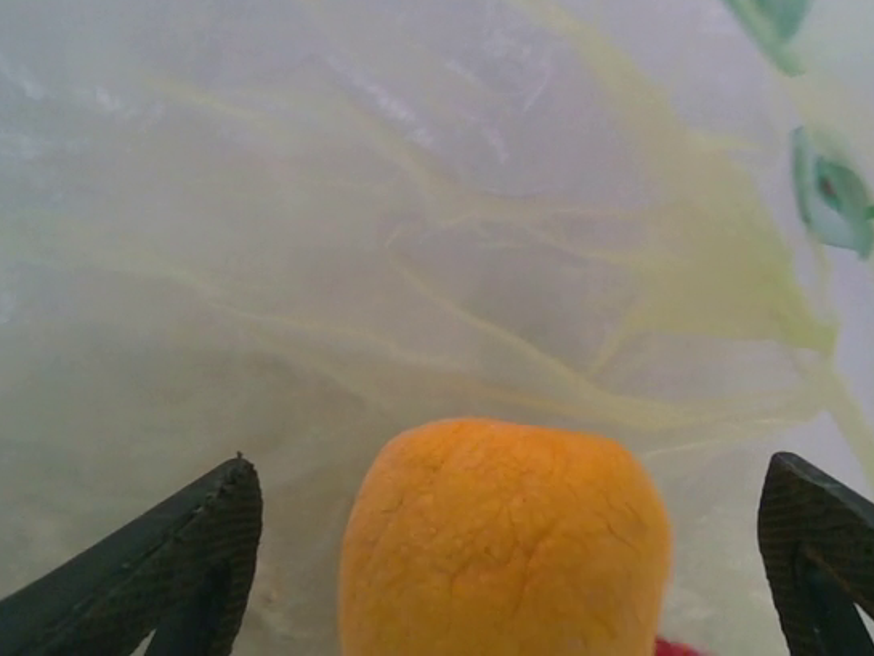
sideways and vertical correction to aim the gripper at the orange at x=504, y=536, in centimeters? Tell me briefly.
Just 0.1 centimeters left and 3.3 centimeters down.

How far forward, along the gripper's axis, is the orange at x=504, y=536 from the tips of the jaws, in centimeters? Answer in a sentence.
That'd be 1.9 centimeters.

